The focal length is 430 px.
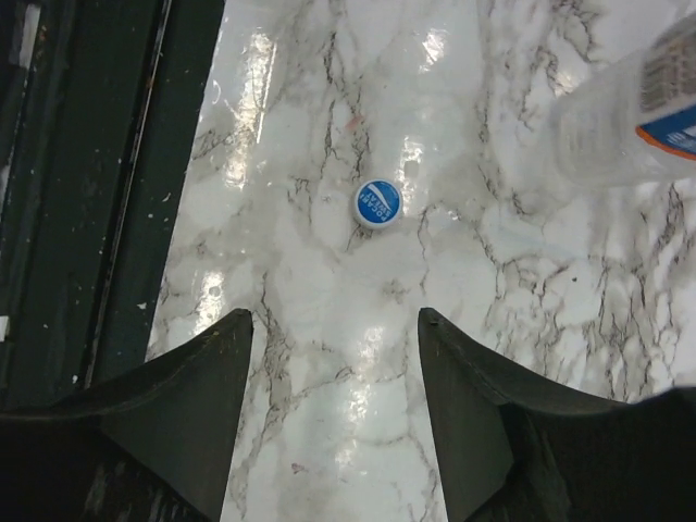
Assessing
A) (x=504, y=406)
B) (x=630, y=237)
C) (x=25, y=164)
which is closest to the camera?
(x=504, y=406)

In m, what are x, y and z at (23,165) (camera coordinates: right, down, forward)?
(-0.195, -0.058, 0.251)

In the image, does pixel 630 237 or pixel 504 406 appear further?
pixel 630 237

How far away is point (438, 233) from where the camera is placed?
0.267m

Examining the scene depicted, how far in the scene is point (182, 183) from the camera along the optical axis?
0.852 ft

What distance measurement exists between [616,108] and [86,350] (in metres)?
0.327

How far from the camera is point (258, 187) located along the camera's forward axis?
0.852 ft

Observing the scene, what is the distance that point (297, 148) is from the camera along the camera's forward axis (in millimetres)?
259

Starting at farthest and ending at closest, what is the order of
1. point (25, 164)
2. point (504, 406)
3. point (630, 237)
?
point (630, 237) → point (25, 164) → point (504, 406)

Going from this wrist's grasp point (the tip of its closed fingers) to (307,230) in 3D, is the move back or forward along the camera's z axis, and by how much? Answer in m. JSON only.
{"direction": "forward", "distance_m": 0.114}

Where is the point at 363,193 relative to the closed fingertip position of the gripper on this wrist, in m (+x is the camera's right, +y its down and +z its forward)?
(0.014, -0.060, 0.099)

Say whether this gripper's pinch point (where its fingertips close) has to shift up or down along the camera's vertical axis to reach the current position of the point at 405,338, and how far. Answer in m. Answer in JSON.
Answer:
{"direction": "down", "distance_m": 0.028}

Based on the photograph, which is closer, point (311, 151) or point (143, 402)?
point (143, 402)

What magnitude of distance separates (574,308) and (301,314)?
17.6 cm

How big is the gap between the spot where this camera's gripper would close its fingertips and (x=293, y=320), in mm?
122

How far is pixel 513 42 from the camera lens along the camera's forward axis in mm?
261

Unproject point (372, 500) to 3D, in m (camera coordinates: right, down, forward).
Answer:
(0.014, 0.155, 0.277)

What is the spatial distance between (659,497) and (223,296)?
0.250 meters

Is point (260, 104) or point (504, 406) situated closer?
point (504, 406)

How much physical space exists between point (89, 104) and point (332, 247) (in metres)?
0.168

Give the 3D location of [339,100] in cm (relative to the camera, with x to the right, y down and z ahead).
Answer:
(-0.7, -9.9, 25.9)

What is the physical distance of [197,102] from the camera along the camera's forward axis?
0.256 metres

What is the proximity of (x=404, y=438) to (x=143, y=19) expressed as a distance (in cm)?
30.4

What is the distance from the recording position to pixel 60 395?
26.5 cm

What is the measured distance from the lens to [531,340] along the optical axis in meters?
0.274

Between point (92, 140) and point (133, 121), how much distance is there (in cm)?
2.7

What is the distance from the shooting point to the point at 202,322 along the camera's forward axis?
0.864ft
